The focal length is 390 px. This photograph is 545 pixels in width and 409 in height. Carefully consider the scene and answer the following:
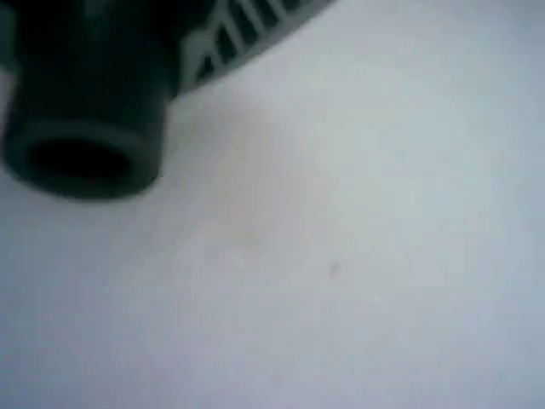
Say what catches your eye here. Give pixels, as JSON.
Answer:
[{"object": "black sleeve", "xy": [84, 110]}]

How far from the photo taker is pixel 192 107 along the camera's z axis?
131mm
